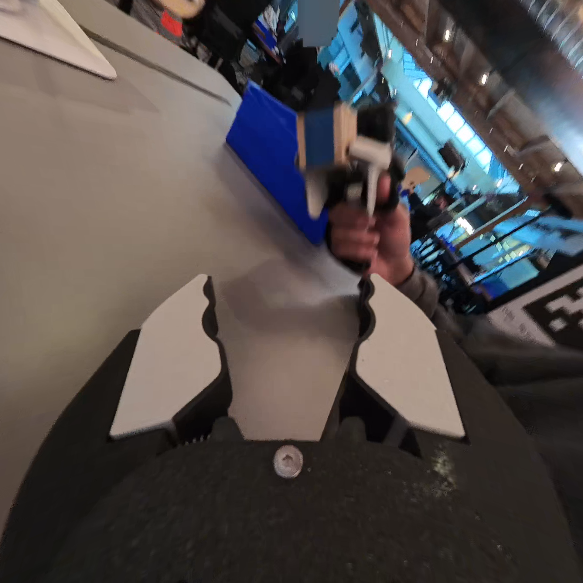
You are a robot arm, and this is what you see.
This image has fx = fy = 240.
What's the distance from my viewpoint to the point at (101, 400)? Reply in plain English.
6.4 centimetres.

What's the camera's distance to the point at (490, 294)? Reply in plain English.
It's about 256.5 centimetres away.

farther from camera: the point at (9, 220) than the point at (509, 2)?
No

